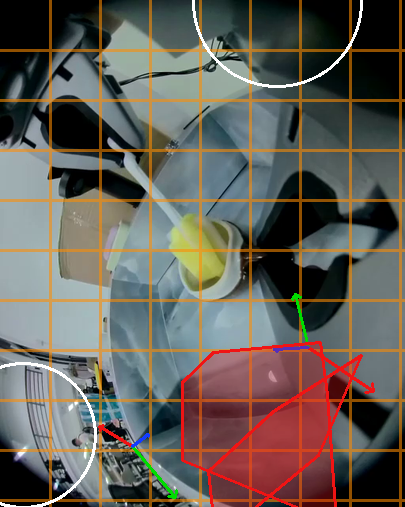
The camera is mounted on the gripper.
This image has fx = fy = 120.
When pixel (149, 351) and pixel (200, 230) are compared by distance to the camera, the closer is pixel (200, 230).
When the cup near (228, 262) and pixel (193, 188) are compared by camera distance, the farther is pixel (193, 188).
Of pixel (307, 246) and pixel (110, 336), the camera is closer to pixel (307, 246).
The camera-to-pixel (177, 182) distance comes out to 193 millimetres.
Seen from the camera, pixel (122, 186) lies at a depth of 193 millimetres.
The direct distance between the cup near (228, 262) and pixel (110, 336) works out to 251 millimetres.
